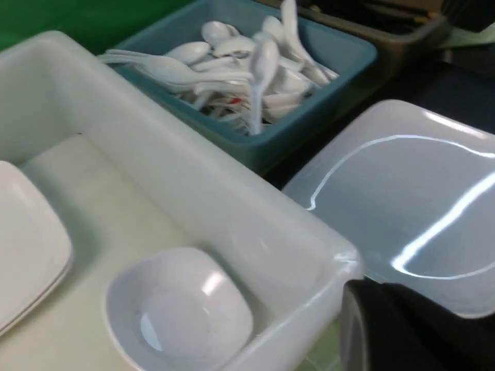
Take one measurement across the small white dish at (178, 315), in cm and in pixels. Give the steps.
True size ≈ 12.6 cm
Edges: (119, 349), (233, 283)
Size in the image = √((233 − 119)² + (349 − 283)²) = 132 px
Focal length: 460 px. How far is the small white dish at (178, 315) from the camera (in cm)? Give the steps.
Distance = focal length × true size ÷ size in the image = 460 × 12.6 ÷ 132 = 43.9 cm
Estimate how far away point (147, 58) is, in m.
0.644
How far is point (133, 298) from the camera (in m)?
0.477
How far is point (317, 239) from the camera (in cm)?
33.0
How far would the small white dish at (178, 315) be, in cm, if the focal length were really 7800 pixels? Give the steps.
Distance = focal length × true size ÷ size in the image = 7800 × 12.6 ÷ 132 = 744.5 cm
